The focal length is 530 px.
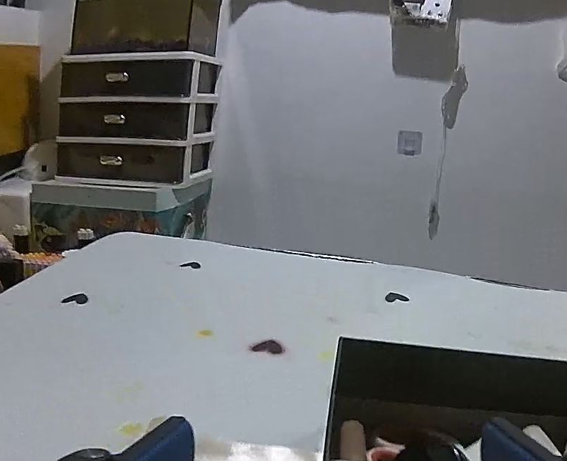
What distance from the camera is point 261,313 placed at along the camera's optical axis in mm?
531

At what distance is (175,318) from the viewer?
50.2 centimetres

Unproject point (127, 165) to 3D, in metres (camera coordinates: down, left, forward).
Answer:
(-0.146, 0.340, 1.120)

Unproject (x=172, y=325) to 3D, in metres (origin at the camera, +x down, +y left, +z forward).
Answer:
(0.088, 0.105, 0.488)

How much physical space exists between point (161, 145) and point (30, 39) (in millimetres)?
613

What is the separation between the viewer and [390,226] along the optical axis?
126.4 centimetres

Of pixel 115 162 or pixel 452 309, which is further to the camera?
pixel 115 162

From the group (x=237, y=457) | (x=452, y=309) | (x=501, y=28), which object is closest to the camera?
(x=237, y=457)

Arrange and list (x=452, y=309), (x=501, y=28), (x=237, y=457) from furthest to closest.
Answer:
1. (x=501, y=28)
2. (x=452, y=309)
3. (x=237, y=457)

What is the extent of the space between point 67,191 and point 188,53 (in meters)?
0.386

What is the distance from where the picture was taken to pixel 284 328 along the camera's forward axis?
1.638ft

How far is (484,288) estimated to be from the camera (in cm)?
64.6

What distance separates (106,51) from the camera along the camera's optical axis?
1106mm

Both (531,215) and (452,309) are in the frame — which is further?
(531,215)

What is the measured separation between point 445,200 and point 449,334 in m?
0.766

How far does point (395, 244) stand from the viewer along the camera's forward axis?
126.9 centimetres

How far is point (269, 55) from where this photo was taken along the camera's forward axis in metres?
1.236

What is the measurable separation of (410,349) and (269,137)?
1.011 m

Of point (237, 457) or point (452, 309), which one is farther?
point (452, 309)

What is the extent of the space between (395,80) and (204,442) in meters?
1.043

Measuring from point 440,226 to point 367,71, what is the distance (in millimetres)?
409

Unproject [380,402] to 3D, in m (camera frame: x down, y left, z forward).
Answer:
(0.114, -0.064, 0.337)

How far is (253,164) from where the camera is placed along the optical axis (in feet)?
4.283
